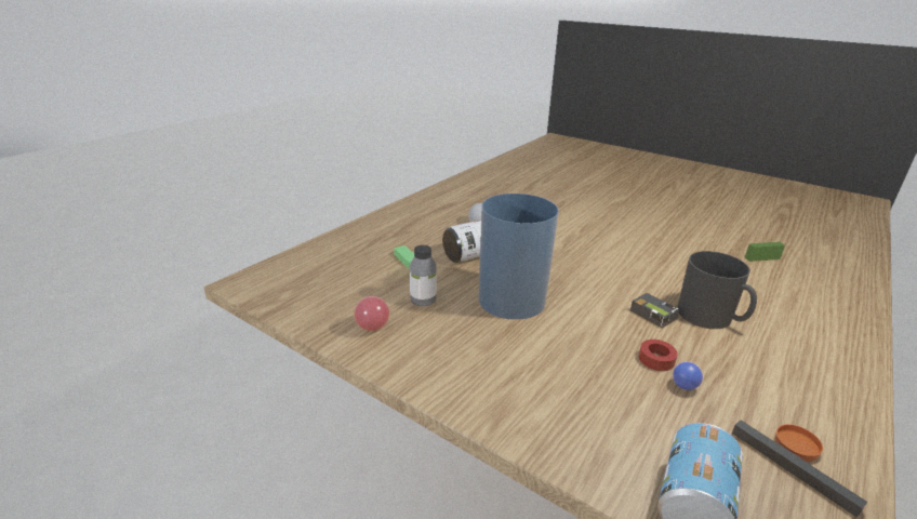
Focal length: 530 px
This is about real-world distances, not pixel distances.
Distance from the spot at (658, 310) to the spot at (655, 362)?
Approximately 13.3cm.
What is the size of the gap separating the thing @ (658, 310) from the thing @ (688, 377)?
Approximately 12.3cm.
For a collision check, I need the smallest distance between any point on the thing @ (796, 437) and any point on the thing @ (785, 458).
Approximately 1.0cm.
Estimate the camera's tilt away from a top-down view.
Approximately 61 degrees.
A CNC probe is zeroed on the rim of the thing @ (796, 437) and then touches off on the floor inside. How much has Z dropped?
Approximately 0.8cm.
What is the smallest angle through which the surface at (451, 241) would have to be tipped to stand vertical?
Approximately 1 degree.
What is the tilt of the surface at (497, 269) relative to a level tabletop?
Approximately 89 degrees.
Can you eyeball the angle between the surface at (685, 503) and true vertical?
Approximately 0 degrees.
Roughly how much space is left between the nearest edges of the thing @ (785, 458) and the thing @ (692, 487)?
Approximately 7.3cm.
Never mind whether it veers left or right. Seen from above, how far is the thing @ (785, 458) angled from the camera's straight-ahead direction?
Approximately 36 degrees.
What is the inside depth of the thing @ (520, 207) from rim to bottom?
Approximately 17.8cm.
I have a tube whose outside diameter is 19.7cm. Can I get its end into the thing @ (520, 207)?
No.
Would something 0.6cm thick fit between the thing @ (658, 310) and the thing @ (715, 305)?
Yes.
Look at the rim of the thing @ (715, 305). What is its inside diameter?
Approximately 9.1cm.
